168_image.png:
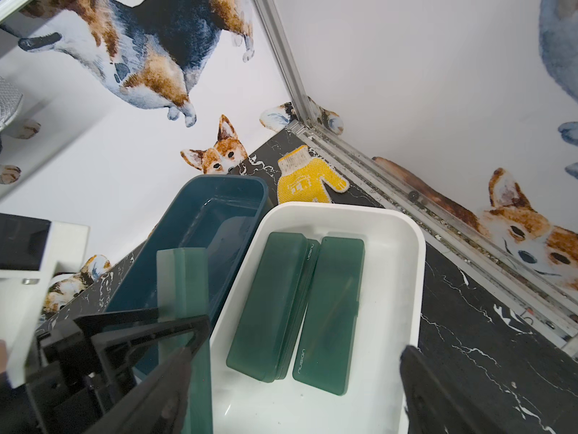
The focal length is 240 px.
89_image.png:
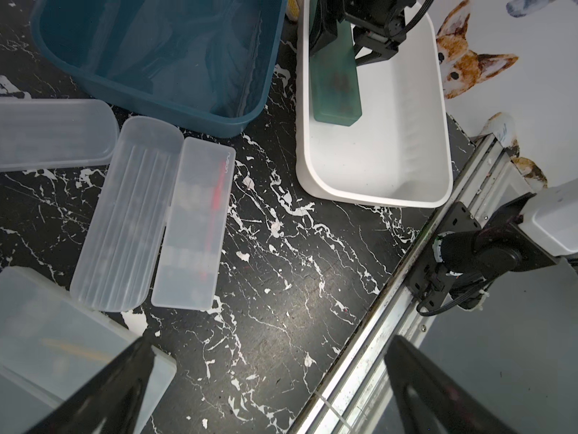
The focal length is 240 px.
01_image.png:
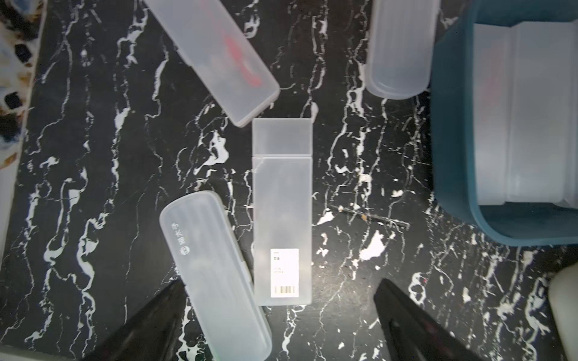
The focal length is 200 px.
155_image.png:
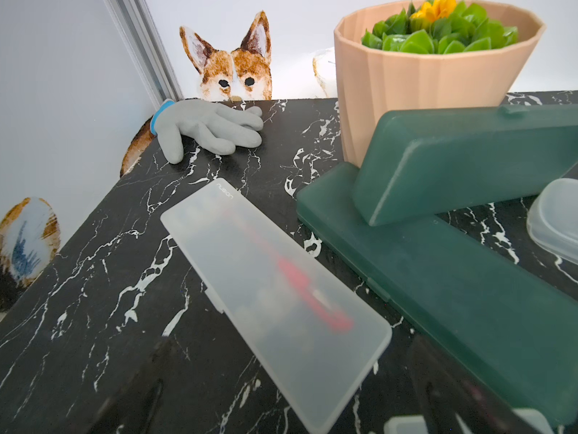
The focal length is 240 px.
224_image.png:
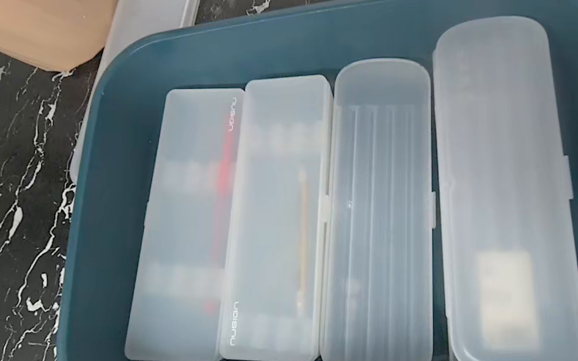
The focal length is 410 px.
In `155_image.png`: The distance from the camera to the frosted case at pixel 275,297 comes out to 16.4 centimetres.
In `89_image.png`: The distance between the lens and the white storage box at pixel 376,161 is 42.5 centimetres.
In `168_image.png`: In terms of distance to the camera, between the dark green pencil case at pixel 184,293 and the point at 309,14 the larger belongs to the point at 309,14.
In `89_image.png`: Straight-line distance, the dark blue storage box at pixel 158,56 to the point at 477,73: 59.6 centimetres.
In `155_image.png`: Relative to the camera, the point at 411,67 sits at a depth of 14.3 centimetres.
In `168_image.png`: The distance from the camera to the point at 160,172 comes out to 60.7 centimetres.
